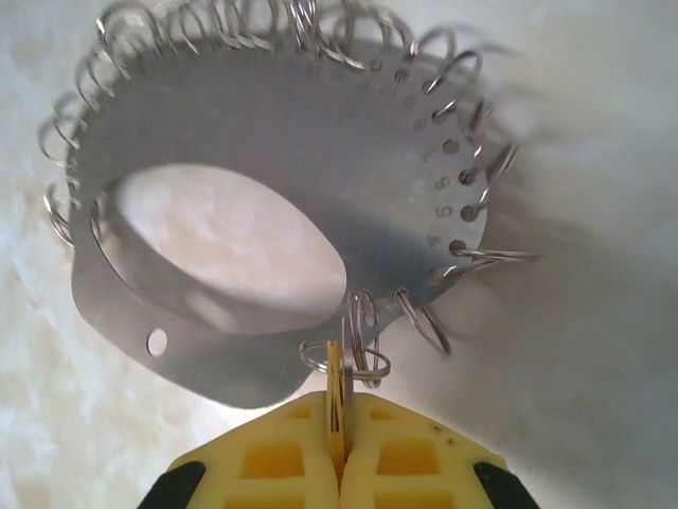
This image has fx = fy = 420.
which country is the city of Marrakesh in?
Morocco
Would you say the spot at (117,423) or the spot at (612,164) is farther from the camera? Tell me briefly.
The spot at (117,423), I'd say.
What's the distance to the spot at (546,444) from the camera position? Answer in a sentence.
That's 10.8 centimeters.
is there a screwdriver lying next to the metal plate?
No, there's no screwdriver in view.
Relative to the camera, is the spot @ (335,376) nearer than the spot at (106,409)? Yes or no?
Yes
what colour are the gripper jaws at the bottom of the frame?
Yellow
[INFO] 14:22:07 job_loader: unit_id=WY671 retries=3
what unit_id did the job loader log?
The logged unit_id is WY671.
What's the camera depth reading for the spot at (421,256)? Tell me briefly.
Roughly 12.1 centimeters from the viewpoint.
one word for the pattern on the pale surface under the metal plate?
Marbled
